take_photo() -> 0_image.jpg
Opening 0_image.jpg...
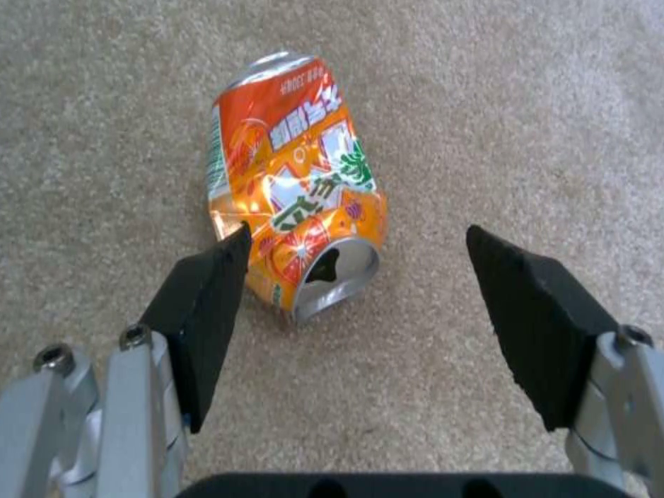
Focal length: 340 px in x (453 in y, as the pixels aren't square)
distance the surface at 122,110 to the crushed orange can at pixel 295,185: 12 cm
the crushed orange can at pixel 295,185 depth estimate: 18 cm
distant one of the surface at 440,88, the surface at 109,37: the surface at 440,88
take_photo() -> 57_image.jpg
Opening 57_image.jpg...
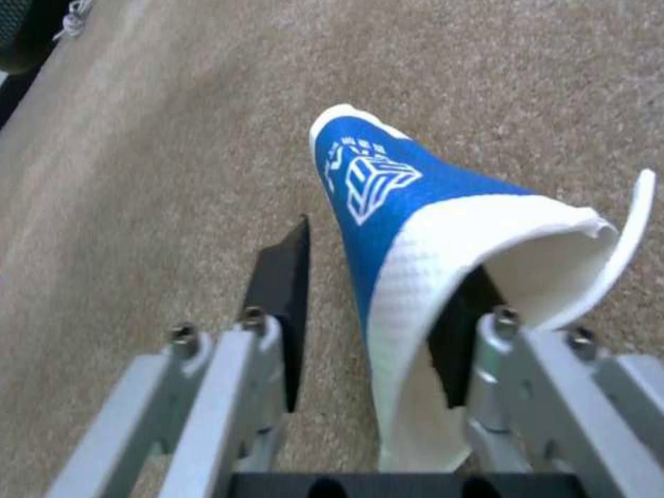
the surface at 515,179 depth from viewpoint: 17 cm
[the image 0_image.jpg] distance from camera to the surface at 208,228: 20 cm
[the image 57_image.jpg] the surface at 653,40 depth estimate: 16 cm
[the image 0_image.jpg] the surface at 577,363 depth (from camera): 8 cm
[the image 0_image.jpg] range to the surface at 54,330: 17 cm
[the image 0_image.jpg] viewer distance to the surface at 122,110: 20 cm
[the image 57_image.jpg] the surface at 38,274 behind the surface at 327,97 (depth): 16 cm
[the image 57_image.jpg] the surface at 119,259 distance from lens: 36 cm
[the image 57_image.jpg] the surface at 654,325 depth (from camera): 12 cm
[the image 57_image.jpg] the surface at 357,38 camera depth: 29 cm
